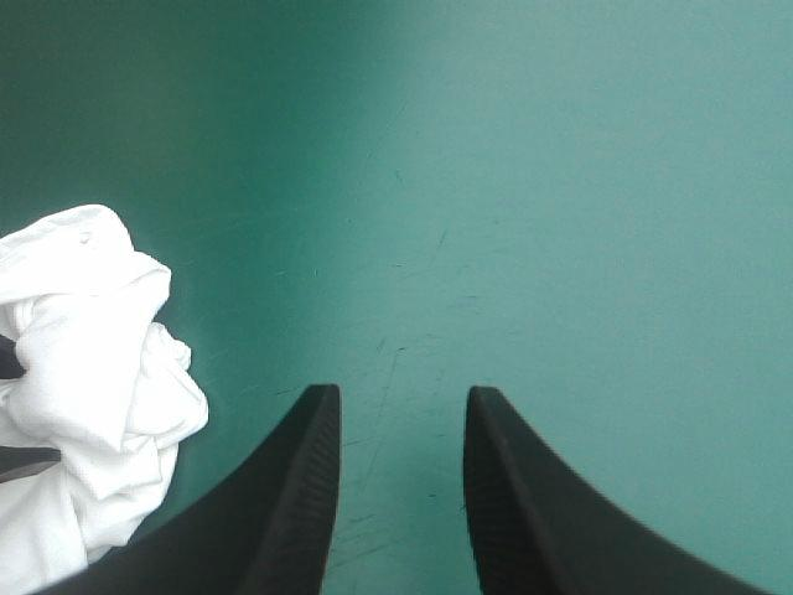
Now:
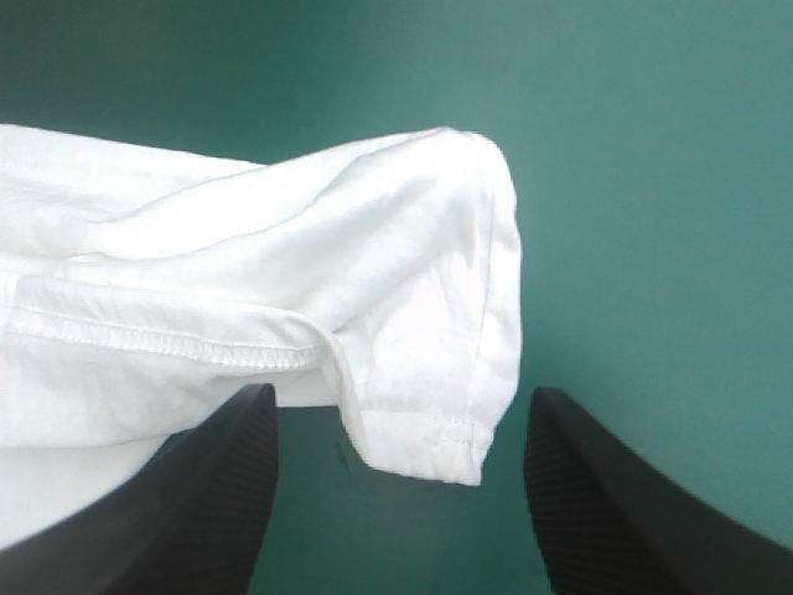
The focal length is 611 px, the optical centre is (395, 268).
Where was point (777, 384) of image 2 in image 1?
[605, 140]
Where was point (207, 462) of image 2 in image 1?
on the gripper
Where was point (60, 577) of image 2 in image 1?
on the gripper
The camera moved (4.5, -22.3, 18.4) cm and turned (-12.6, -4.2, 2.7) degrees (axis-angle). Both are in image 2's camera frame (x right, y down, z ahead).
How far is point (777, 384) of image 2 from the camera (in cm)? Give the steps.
In image 1: (605, 140)
Lens distortion: small
With the camera's turn undone = (605, 140) rotated by (12.6, 4.2, -2.7) degrees = (665, -28)
Parallax in y = -28 - 384 = -412 px
Pixels from centre = -28 - 268 = -296 px
Depth = (focal length * move down - pixels from centre * move ahead) / parallax = (611 * (-22.3) - (-296) * 18.4) / (-412) = (-13625.3 - (-5446.4)) / (-412) = -8178.9 / (-412) = 19.9 cm
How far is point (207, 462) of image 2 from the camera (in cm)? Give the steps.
In image 1: it moves with the camera, so can't triangulate
Depth ≈ 8.8 cm
